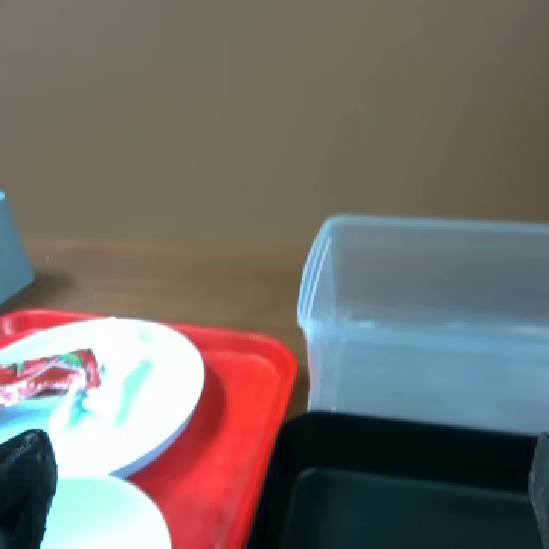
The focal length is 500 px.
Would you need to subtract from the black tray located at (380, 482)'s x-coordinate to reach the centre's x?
yes

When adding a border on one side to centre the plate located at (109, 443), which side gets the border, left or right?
left

